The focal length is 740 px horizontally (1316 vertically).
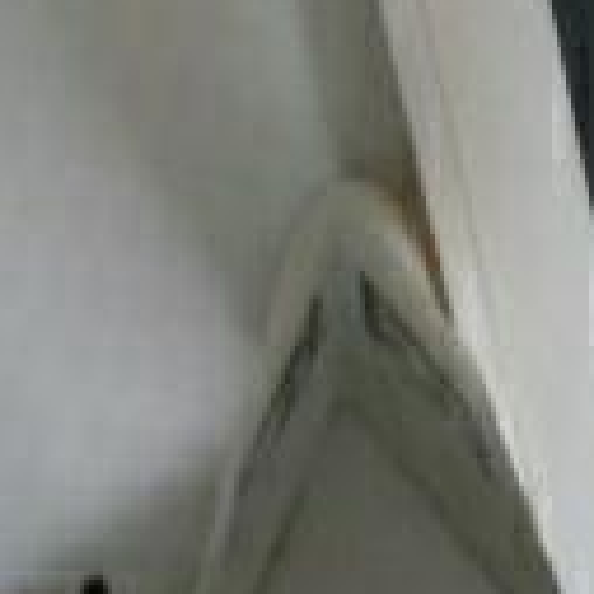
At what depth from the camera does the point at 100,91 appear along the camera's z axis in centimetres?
15.7

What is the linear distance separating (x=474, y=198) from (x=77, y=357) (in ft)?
0.288

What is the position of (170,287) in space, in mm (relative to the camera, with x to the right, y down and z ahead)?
(-27, -1, 161)

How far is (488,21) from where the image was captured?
0.124 m

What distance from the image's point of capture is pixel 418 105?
128mm

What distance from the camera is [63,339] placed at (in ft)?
0.539

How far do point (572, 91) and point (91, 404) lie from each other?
11.0 centimetres

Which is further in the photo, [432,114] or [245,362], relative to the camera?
[245,362]

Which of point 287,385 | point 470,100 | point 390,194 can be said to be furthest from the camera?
point 390,194

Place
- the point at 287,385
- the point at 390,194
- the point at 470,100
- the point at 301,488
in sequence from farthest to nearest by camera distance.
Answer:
1. the point at 390,194
2. the point at 470,100
3. the point at 287,385
4. the point at 301,488

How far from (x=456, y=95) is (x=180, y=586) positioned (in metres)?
0.088

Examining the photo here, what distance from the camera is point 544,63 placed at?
4.88 inches

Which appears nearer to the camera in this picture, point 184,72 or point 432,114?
point 432,114

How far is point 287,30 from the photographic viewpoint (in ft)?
0.501

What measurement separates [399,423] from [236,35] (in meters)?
0.088

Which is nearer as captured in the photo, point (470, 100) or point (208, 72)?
point (470, 100)

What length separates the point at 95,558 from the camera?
0.170 metres

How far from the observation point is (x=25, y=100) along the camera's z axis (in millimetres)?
159

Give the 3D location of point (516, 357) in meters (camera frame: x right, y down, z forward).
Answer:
(0.040, 0.006, 0.132)

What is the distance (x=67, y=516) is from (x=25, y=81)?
53mm

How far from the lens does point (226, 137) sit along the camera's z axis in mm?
156

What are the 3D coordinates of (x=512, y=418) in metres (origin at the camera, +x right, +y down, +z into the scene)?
(0.040, 0.013, 0.134)

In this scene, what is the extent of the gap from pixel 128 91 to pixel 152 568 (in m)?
0.059
